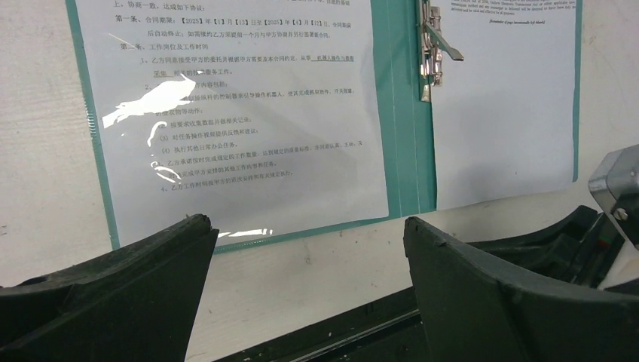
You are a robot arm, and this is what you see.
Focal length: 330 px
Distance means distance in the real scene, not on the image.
How distant is the spot at pixel (546,81) from the spot at pixel (551,96)?
=> 1.9 cm
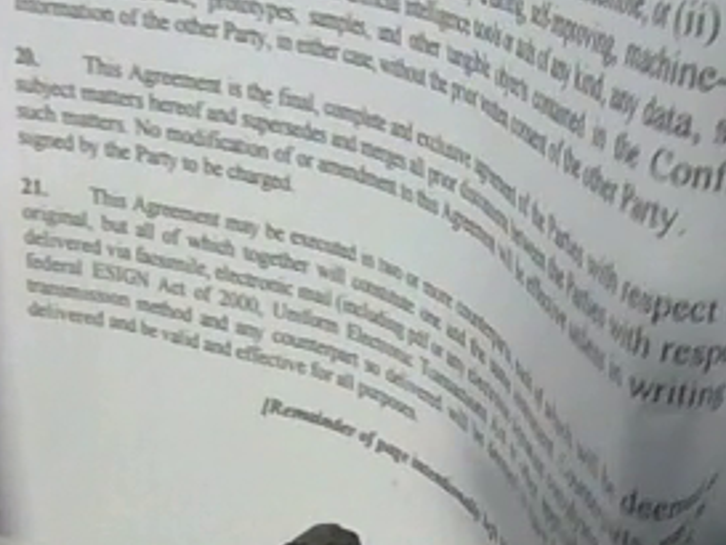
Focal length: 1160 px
How distant is the spot at pixel (493,477) from the spot at pixel (506,110)?
(A) 3.4 cm
(B) 5.8 cm
=> (B)
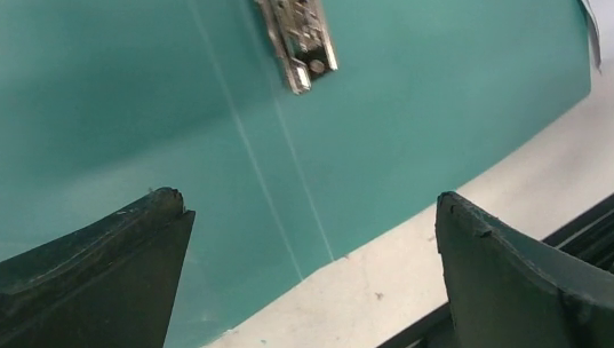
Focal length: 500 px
How distant is the spot at pixel (476,198) from the spot at pixel (122,293)?
(A) 8.9 cm
(B) 15.4 cm
(C) 26.6 cm
(D) 5.2 cm
=> (C)
